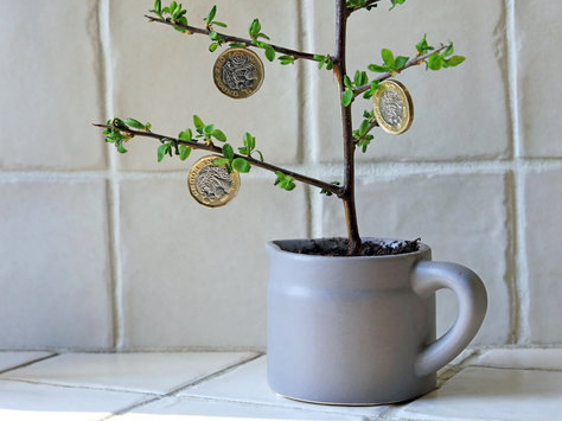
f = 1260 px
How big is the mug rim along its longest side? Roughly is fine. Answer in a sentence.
Measured along its longest side, the mug rim is about 3 in.

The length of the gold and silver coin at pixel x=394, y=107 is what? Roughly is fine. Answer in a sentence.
The longest visible dimension of the gold and silver coin at pixel x=394, y=107 is 1 in.

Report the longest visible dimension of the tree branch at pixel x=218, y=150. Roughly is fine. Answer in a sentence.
Taking its longest dimension, the tree branch at pixel x=218, y=150 measures about 5 in.

